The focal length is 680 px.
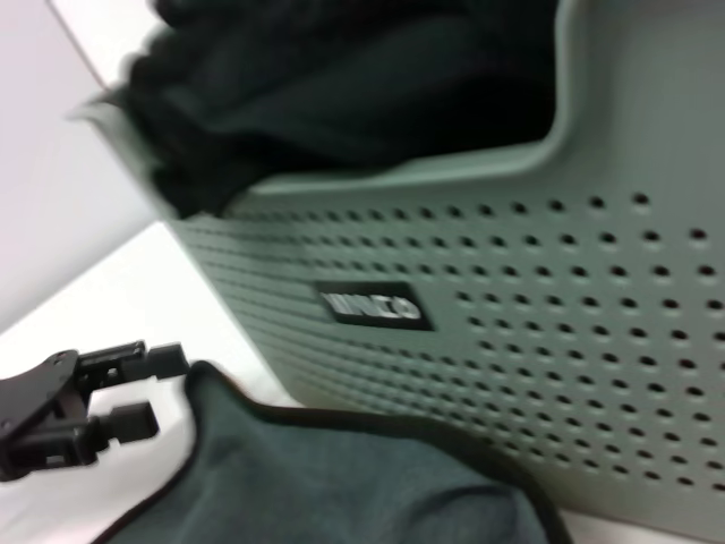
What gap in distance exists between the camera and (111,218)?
82.2 centimetres

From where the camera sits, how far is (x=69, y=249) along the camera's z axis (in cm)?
79.3

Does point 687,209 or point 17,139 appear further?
point 17,139

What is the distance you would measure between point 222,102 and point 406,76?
2.97 inches

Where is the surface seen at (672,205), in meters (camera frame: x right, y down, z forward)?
(0.068, -0.015, 0.155)

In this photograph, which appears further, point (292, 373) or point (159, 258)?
point (159, 258)

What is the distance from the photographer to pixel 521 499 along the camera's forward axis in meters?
0.263

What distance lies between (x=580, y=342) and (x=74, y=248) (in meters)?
0.719

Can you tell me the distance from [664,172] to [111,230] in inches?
30.32

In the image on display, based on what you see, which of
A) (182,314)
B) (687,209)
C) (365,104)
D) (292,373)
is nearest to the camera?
(687,209)

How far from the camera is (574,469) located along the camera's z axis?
0.829ft

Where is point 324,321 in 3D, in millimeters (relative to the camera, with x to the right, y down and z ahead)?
(-19, 20, 290)

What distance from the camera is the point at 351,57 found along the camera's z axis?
8.08 inches

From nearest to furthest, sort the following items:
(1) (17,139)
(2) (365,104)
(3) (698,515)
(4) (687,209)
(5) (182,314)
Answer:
(4) (687,209)
(2) (365,104)
(3) (698,515)
(5) (182,314)
(1) (17,139)

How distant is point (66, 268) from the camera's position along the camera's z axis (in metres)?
0.792

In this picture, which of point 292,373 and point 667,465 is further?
point 292,373

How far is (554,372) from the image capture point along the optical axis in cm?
22.2

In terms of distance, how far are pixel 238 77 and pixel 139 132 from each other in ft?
0.218

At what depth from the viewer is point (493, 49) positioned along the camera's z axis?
0.178m

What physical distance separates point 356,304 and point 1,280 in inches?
24.52

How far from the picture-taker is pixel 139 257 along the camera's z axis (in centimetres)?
78.1

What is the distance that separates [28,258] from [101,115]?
550mm

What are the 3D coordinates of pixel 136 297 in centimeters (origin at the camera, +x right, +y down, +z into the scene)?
(-22.9, 2.3, 67.7)
